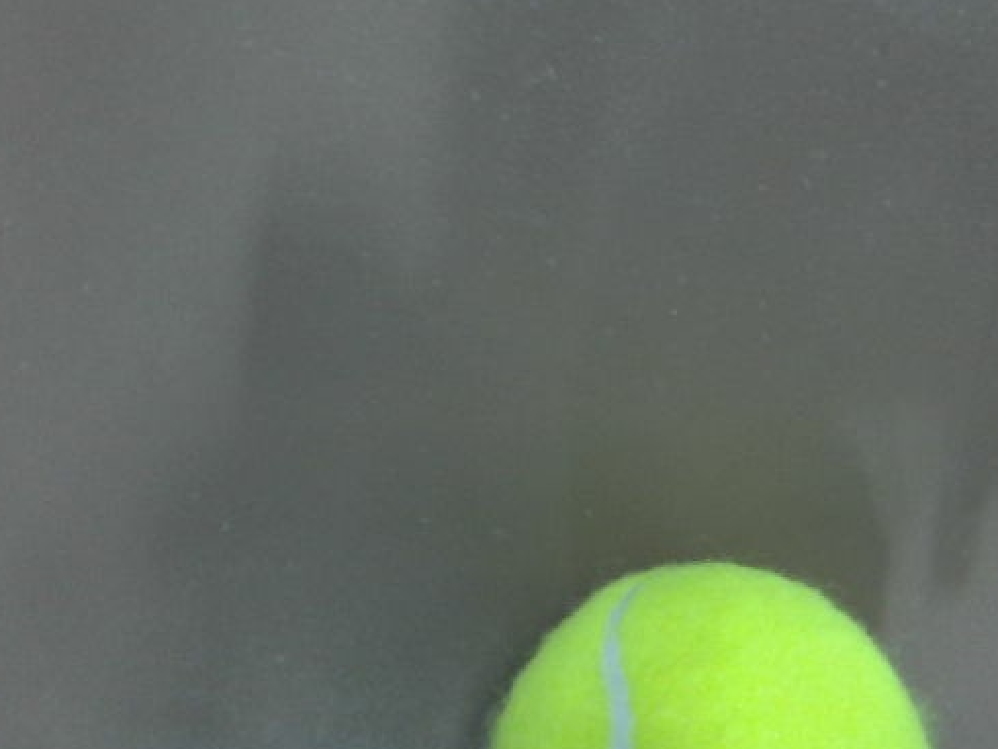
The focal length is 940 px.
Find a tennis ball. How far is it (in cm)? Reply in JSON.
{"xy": [698, 662], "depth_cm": 13.3}
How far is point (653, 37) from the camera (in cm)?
16.1
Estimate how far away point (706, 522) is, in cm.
17.8
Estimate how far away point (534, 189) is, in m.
0.165
